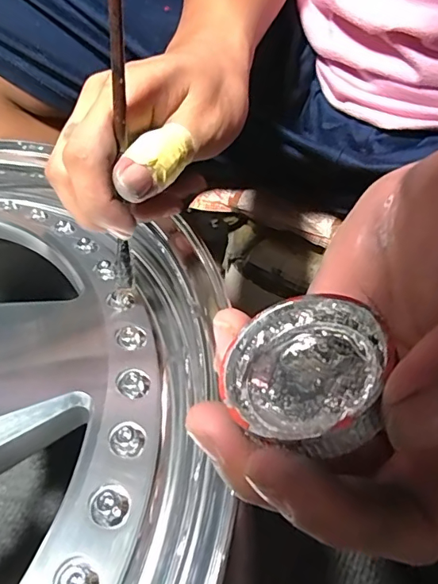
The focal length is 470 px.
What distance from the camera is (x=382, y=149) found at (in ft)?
1.203

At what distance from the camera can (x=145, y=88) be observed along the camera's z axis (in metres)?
0.208

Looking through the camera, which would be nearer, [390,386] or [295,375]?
[390,386]

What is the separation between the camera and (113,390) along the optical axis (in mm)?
228

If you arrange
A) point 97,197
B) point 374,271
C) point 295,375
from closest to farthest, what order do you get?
point 295,375, point 374,271, point 97,197

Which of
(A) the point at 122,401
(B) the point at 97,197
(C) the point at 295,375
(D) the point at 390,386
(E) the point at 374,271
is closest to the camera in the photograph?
(D) the point at 390,386

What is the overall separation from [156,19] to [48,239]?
190 millimetres

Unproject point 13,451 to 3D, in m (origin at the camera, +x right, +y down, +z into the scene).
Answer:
(-0.097, 0.075, 0.220)

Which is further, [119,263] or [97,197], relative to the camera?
[119,263]

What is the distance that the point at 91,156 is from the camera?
19.4 centimetres

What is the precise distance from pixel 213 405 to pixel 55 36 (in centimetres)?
31.2

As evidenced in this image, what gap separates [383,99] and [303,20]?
0.095 metres

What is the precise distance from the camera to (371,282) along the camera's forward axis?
0.175 meters

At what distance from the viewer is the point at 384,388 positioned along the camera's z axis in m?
0.109

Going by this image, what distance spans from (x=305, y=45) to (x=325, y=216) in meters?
0.153

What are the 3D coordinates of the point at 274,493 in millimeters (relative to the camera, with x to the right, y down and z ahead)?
(11, 43, 106)

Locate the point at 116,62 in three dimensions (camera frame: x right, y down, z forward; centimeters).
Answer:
(-4.2, -9.5, 18.4)

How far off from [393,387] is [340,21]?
340mm

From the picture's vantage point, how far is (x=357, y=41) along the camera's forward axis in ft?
1.143

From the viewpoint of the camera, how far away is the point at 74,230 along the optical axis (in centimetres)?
32.0

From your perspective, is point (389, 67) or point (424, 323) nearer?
point (424, 323)

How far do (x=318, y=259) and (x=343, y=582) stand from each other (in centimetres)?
26.7

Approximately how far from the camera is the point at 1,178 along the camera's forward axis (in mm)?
365
